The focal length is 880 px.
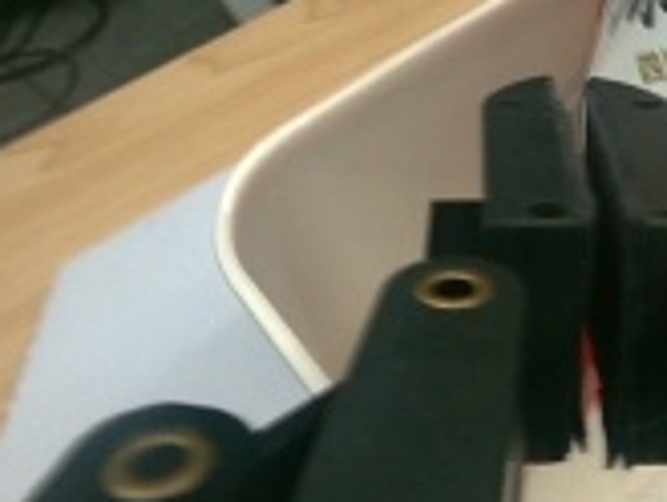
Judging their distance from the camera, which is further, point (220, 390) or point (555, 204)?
point (220, 390)

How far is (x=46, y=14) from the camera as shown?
64.97 inches

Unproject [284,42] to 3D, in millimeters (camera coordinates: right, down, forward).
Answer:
(-19, -87, 374)

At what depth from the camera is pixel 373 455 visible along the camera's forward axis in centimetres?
6.0

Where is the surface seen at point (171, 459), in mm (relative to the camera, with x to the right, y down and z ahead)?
(-11, 14, 65)

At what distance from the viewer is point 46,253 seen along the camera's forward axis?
333 mm

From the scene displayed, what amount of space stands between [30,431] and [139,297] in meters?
0.047

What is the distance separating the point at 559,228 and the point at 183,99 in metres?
0.303

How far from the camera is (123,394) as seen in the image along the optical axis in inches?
10.30

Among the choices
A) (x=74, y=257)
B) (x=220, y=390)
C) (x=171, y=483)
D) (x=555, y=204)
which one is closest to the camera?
(x=171, y=483)

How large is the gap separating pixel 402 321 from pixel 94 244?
10.61 inches

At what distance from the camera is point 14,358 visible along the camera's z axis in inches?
12.06

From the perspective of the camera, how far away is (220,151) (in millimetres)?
343

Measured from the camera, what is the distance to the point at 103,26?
158.8cm

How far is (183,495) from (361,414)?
0.49 inches

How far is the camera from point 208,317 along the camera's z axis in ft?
0.889

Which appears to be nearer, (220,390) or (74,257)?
(220,390)

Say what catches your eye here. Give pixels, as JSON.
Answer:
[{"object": "cream divided tray", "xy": [349, 139]}]
